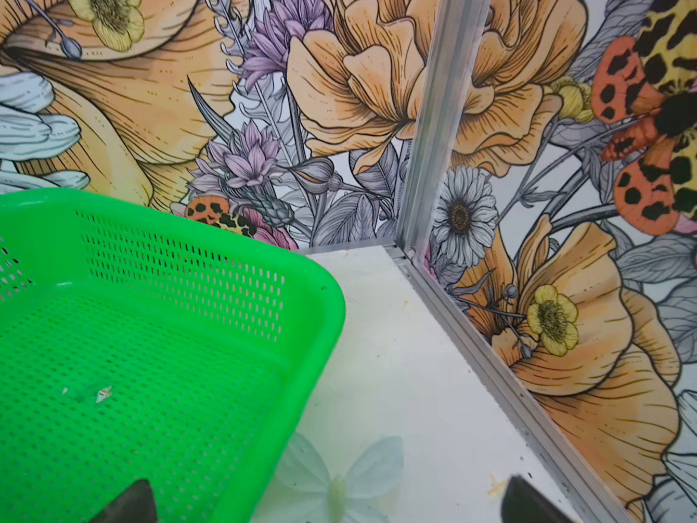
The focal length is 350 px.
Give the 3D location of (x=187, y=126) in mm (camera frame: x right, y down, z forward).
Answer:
(-177, -136, 386)

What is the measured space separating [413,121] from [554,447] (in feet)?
1.257

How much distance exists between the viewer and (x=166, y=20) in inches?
13.24

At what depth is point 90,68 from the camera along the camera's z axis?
1.090ft

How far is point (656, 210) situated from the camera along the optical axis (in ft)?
0.885

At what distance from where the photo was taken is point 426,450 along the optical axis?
0.274 meters

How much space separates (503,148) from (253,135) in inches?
10.96

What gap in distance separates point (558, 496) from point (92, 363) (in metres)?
0.406

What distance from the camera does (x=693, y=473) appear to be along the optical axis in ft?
0.840

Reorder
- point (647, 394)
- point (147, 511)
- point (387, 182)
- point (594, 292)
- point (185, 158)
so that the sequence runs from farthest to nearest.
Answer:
point (387, 182) > point (185, 158) > point (594, 292) > point (647, 394) > point (147, 511)

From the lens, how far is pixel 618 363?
0.988 ft

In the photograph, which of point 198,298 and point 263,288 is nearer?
point 263,288

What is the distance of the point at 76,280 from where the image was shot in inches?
14.92

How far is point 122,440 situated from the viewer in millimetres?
253

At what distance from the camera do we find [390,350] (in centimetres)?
35.3

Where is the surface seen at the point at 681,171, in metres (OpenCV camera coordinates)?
(0.222, -0.055, 0.256)

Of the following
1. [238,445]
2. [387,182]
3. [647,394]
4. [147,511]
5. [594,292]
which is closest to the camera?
[147,511]

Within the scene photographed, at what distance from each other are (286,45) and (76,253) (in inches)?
12.12

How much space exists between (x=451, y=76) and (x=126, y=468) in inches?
19.19

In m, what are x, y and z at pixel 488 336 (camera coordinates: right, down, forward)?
(0.173, 0.090, 0.440)

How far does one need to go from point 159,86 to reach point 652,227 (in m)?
0.444

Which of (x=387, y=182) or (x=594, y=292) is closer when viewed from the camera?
(x=594, y=292)

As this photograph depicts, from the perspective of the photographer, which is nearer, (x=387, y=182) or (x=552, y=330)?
(x=552, y=330)
